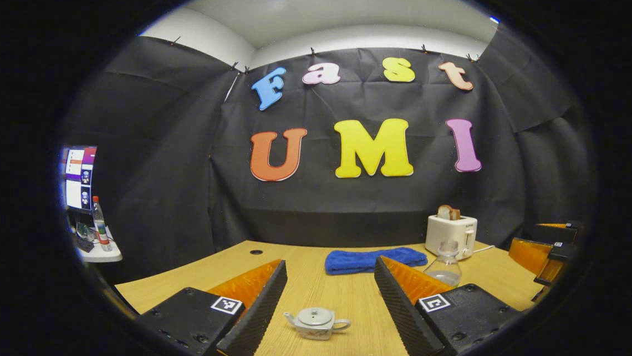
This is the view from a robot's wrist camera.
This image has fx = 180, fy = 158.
**Tell me how far into the scene point (x=331, y=242) sits, measured from the camera. In cm, please. Number only.**
71.0

**How far back from the lens is point (x=202, y=191)? In cm, please. Number only.**
82.1

**Quick one: depth of point (x=396, y=141)? In cm, please. Number only.**
69.5

**Measure the straight-line distance from point (x=202, y=191) to point (x=387, y=313). In cm, please. Number only.**
99.0

